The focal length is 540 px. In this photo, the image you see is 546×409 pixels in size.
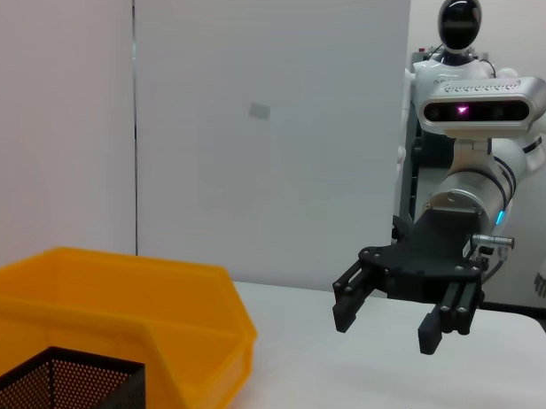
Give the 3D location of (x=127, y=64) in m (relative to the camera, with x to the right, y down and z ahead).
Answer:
(-0.216, -0.208, 0.803)

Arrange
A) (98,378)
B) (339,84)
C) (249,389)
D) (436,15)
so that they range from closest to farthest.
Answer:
1. (98,378)
2. (249,389)
3. (339,84)
4. (436,15)

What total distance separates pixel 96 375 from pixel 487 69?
2.153m

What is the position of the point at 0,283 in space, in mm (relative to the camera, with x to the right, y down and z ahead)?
(-237, 69, 470)

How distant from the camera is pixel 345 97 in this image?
2.529 feet

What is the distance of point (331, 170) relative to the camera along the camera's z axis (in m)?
0.792

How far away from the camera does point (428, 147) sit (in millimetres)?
2341

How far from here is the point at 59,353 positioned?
35.1cm

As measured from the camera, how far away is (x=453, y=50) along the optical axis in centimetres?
213.5

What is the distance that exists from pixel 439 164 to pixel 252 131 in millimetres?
1732

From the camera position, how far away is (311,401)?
1.654 feet

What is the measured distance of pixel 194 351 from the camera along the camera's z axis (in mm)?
508

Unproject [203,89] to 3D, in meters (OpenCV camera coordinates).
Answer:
(-0.104, -0.172, 0.808)

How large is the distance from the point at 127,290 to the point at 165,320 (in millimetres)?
48

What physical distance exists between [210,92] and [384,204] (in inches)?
12.00

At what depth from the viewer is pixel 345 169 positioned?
31.02 inches

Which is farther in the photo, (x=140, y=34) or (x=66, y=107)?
(x=140, y=34)

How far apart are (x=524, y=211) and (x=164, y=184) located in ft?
7.346

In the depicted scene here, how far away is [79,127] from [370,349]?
455 millimetres

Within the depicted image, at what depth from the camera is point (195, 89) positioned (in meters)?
0.810

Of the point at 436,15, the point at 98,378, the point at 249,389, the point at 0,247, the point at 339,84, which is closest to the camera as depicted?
the point at 98,378

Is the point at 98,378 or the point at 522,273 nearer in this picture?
the point at 98,378
